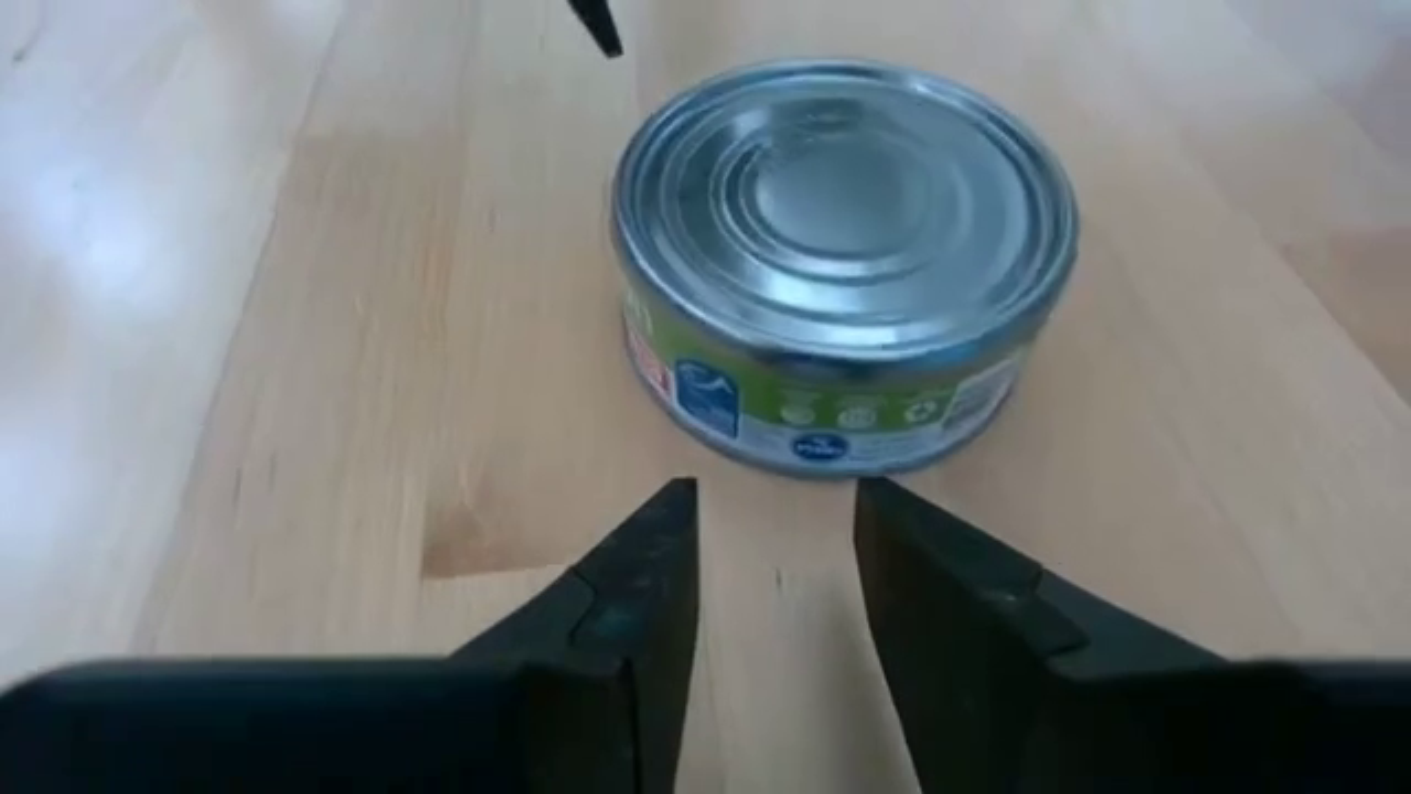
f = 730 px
(1) Does a 3.7 cm opening suffice to grasp the can across its width? (Y/N)
Solution: N
(2) Range to the can?
Solution: 12 cm
